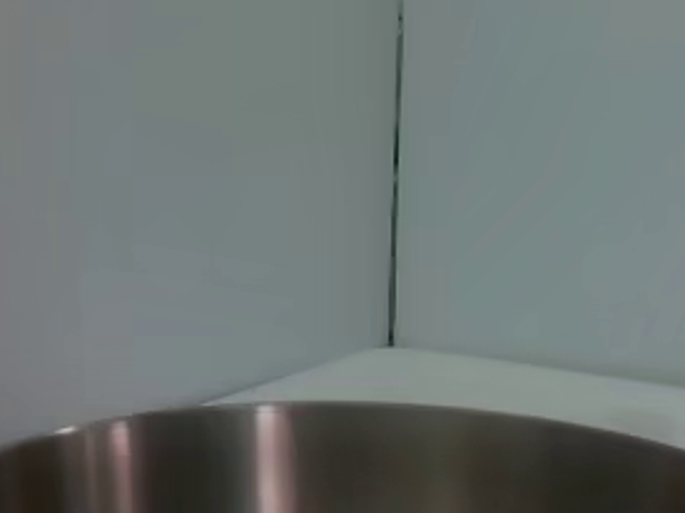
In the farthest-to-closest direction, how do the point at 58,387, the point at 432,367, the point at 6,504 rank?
1. the point at 432,367
2. the point at 58,387
3. the point at 6,504

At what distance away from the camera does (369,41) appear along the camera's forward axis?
926 mm

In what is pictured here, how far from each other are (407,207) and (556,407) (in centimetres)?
18.4

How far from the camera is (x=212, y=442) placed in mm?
434

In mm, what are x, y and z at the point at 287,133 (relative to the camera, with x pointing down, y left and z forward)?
(-70, 31, 860)

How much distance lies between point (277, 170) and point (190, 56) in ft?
0.349

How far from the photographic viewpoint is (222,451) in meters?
0.435

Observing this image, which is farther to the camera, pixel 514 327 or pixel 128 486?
pixel 514 327

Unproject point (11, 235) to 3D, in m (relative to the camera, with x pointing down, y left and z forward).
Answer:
(-0.009, 0.150, 0.682)

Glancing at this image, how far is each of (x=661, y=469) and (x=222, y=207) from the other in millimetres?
436

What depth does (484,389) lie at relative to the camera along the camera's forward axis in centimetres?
87.6

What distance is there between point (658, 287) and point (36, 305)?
0.378m

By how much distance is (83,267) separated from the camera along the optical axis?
28.58 inches

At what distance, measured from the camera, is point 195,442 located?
0.432 metres

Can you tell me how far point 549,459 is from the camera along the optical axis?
0.432m

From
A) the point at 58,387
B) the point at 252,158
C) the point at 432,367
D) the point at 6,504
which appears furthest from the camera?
the point at 432,367

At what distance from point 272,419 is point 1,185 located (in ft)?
0.904

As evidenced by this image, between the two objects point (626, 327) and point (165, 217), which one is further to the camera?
point (626, 327)

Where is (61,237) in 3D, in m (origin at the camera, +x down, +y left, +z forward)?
(-0.009, 0.132, 0.709)

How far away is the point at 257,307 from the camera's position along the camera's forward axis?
85.5cm

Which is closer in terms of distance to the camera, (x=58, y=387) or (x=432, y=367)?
(x=58, y=387)

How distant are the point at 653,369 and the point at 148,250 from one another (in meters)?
0.319

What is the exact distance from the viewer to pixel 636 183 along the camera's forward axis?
89.2 cm
